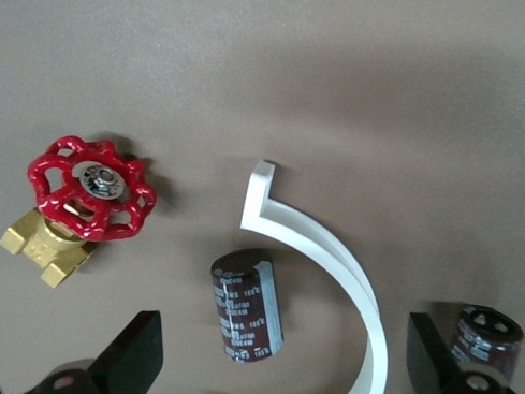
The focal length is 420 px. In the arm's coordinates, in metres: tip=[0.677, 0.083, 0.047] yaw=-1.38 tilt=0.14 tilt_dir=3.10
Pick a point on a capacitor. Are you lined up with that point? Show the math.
Capacitor: pixel (244, 274)
Going straight down, the gripper lands at: (293, 275)
Error right in the picture ≈ -0.020 m
Error up in the picture ≈ 0.014 m
Picture right, in the arm's axes = (cos(yaw), sin(yaw)) = (cos(-1.38), sin(-1.38)) = (0.190, -0.982)
Picture up, in the arm's axes = (-sin(yaw), cos(yaw)) = (0.982, 0.190)
Move = error right × picture right + error up × picture up = -0.020 × (0.190, -0.982) + 0.014 × (0.982, 0.190) = (0.010, 0.022) m
New position = tip + move = (0.677, 0.083) + (0.010, 0.022) = (0.687, 0.105) m
Distance to move = √(0.010² + 0.022²) = 0.024 m
Lined up (within 0.02 m)? 0.024 ≥ 0.02, so no
